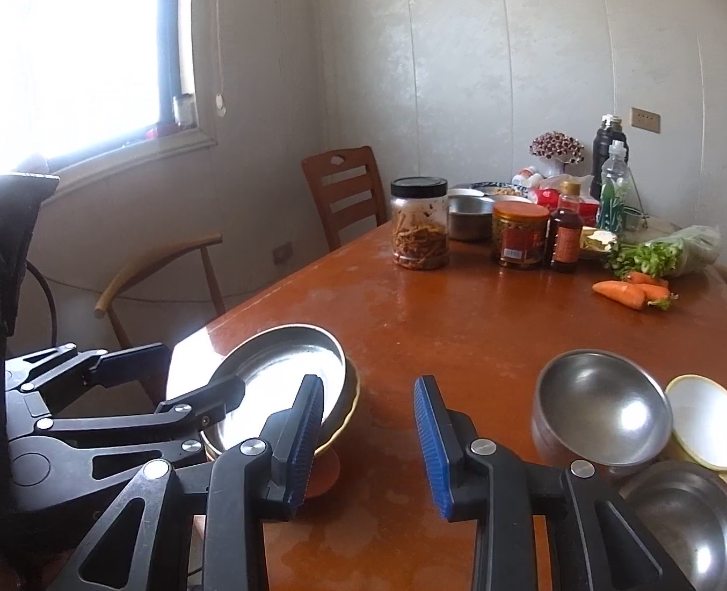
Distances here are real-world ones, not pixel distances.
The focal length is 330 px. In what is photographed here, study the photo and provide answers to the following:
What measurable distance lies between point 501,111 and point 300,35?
3.118 ft

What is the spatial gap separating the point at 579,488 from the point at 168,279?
114.7 cm

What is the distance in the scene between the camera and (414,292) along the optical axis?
0.472 m

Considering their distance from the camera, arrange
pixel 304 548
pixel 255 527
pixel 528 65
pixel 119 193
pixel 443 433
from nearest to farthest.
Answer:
pixel 255 527 → pixel 443 433 → pixel 304 548 → pixel 119 193 → pixel 528 65

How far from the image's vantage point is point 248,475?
66mm

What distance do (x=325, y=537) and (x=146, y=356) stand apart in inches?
6.52

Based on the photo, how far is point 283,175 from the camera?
1.332 m

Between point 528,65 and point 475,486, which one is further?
point 528,65

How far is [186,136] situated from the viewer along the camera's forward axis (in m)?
0.897

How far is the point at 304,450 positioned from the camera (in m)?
0.081

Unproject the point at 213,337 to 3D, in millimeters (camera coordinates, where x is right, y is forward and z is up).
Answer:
(-199, 408, -55)

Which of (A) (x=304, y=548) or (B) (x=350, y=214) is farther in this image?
(B) (x=350, y=214)

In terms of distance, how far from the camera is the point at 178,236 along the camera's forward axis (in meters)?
0.982

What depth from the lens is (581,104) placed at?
0.850 meters

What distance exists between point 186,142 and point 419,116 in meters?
0.905

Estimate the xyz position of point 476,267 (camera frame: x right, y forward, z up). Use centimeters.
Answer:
(18.7, 52.7, 4.6)

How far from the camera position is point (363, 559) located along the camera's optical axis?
0.164 metres

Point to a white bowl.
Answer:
[709, 422]
